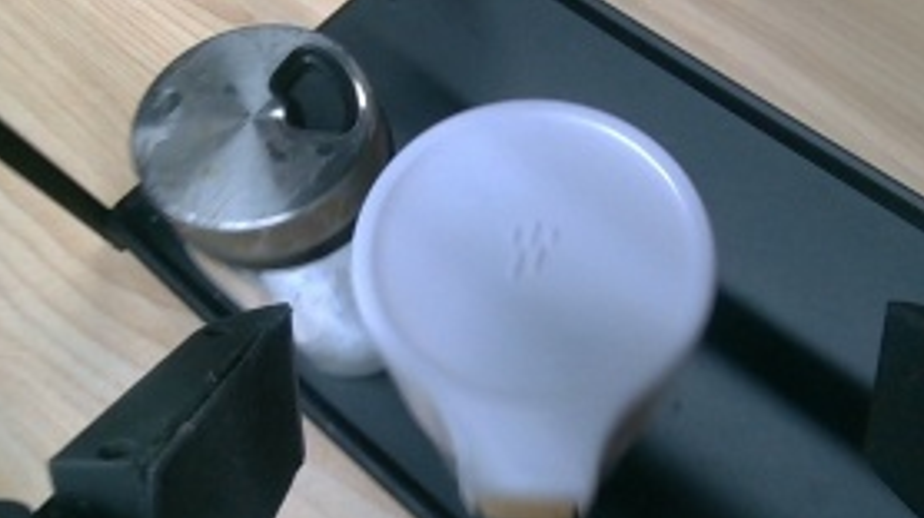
**Question:** what depth is the metal-capped shaker near (257, 137) at
Report lengths in centimetres. Round it. Just the number.
**Answer:** 15

**Question:** Please check if the white-lidded bottle near (536, 287)'s width goes beyond 2.4 cm.
**Answer:** Yes.

**Question:** Camera-to-white-lidded bottle near (536, 287) range? Report lengths in centimetres. Round it. Just the number.
**Answer:** 12

